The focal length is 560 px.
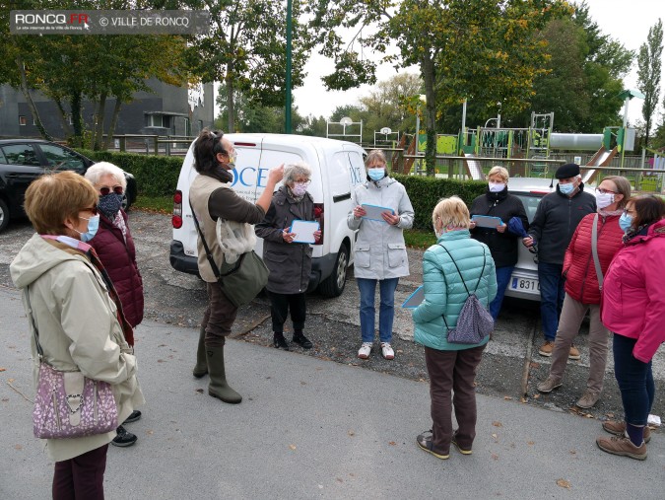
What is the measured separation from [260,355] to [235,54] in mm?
13257

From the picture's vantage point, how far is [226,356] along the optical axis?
16.3ft

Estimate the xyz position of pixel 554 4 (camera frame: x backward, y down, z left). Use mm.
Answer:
(-11914, -5250, -4744)

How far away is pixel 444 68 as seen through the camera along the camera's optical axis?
39.3 ft

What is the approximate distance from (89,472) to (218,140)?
2.18 m

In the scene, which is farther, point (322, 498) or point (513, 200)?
point (513, 200)

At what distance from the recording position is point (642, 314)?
129 inches

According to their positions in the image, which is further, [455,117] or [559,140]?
[455,117]

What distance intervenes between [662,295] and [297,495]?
7.62 ft

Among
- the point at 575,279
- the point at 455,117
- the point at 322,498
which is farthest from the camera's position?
the point at 455,117

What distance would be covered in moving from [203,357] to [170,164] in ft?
33.5

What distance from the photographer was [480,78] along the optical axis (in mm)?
12102

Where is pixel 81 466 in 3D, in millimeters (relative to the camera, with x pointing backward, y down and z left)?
(-2320, 903, 1047)

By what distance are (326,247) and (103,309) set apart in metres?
3.97

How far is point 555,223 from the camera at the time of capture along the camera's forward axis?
5020 millimetres

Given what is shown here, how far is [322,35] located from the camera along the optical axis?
14156 millimetres

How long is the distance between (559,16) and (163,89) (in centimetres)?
3849

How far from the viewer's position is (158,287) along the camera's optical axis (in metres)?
6.99

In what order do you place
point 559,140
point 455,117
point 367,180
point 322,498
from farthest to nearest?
1. point 455,117
2. point 559,140
3. point 367,180
4. point 322,498

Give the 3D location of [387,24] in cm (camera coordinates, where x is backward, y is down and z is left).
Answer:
(-1282, -520, -127)

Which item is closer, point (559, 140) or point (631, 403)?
point (631, 403)

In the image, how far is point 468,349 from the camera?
341 cm

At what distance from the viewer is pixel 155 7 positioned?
53.8ft
